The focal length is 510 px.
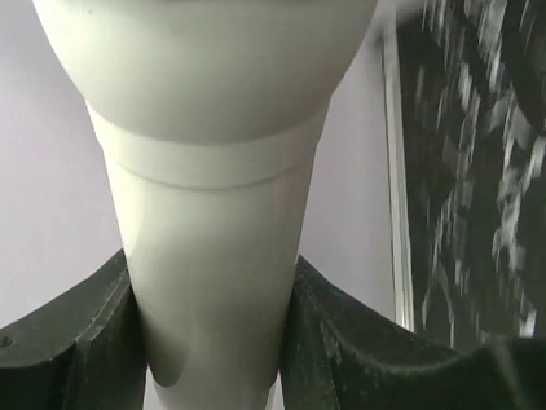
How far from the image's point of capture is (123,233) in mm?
94

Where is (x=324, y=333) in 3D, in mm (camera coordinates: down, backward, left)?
(20, -82, -8)

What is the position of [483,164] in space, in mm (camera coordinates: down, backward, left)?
(-42, -542, -215)

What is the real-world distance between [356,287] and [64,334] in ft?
1.733

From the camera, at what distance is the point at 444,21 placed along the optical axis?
0.623 m

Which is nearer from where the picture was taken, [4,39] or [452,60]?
[4,39]

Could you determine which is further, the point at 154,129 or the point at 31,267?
the point at 31,267

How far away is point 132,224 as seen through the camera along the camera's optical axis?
0.086 meters

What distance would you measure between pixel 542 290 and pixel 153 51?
1.616 feet

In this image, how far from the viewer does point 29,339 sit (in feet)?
0.231

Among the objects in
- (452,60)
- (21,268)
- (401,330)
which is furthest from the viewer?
(452,60)

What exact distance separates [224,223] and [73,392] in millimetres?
33

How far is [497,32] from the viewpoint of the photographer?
56.6 centimetres

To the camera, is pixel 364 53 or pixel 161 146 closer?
pixel 161 146

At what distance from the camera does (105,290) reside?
3.80 inches

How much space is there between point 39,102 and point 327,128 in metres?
0.342

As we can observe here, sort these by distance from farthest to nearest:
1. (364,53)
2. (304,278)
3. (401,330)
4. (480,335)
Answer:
(364,53) > (480,335) > (304,278) > (401,330)

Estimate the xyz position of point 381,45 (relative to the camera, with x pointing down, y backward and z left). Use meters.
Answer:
(-0.221, -0.712, -0.149)

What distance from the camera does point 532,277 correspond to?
1.575 feet

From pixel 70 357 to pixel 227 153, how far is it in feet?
0.109

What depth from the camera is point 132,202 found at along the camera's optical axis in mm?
82

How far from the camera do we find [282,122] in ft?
0.228

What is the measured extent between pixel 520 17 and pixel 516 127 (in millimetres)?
124
